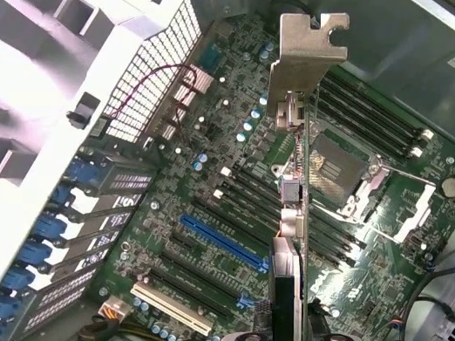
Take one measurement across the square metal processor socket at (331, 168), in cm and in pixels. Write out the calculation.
Actual size ≈ 4.7 cm
Endpoints: (318, 190), (343, 150)
Size in the image = √((343 − 318)² + (190 − 150)²) = 47 px
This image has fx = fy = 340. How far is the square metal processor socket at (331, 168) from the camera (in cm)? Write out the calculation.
Depth = focal length × actual size ÷ size in the image = 340 × 4.7 ÷ 47 = 34.0 cm
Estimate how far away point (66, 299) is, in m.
0.294
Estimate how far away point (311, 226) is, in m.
0.343
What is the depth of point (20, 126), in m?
0.339
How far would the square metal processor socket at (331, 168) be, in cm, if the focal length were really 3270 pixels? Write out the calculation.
Depth = focal length × actual size ÷ size in the image = 3270 × 4.7 ÷ 47 = 327.0 cm
